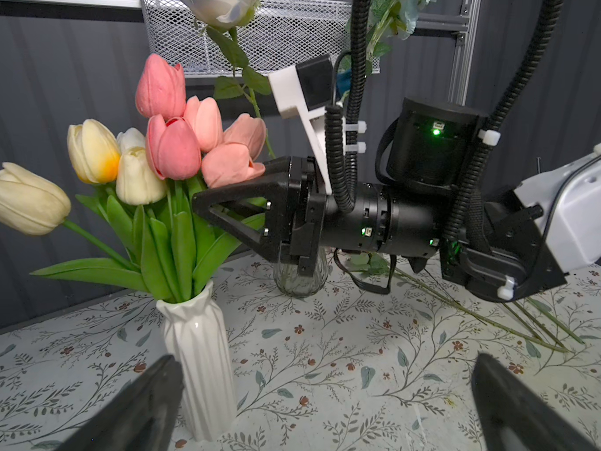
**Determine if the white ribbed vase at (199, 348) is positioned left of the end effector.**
yes

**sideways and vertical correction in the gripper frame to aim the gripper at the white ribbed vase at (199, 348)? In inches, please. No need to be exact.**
left 5 in; down 6 in

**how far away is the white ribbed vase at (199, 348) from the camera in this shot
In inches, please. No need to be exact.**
11 in

